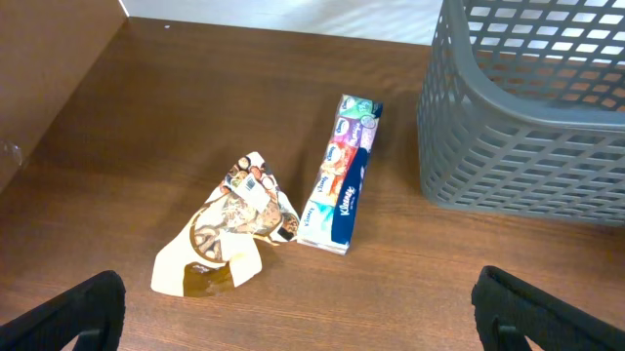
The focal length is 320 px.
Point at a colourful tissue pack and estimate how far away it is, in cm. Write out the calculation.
Pixel: (328, 215)
Opposite edges: (321, 167), (363, 179)
Size in the image = sqrt((363 - 321)^2 + (179 - 167)^2) = 44 px
Physical size ≈ 6.6 cm
Depth = focal length * physical size / size in the image = 320 * 6.6 / 44 = 48.0 cm
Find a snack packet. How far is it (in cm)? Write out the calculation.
Pixel: (207, 262)
Opposite edges: (182, 295), (277, 185)
Size in the image = sqrt((277 - 182)^2 + (295 - 185)^2) = 145 px
Physical size ≈ 19.3 cm
Depth = focal length * physical size / size in the image = 320 * 19.3 / 145 = 42.6 cm
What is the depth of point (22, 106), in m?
0.539
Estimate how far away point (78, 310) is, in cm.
7.6
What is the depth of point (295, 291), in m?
0.447
